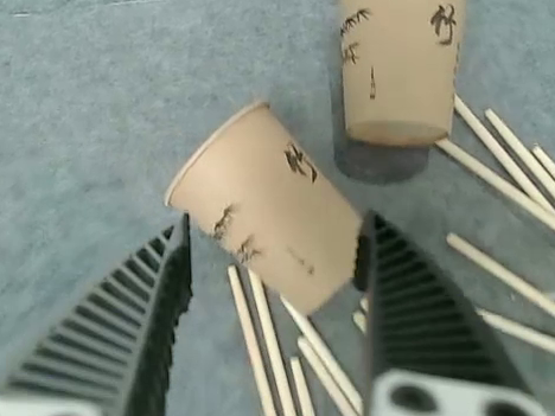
Question: Before the grasp: does the tan paper cup fit within a 4 cm grip aperture?
Answer: No

Question: How long is the tan paper cup, as best you can tell in cm?
Answer: About 8.7 cm

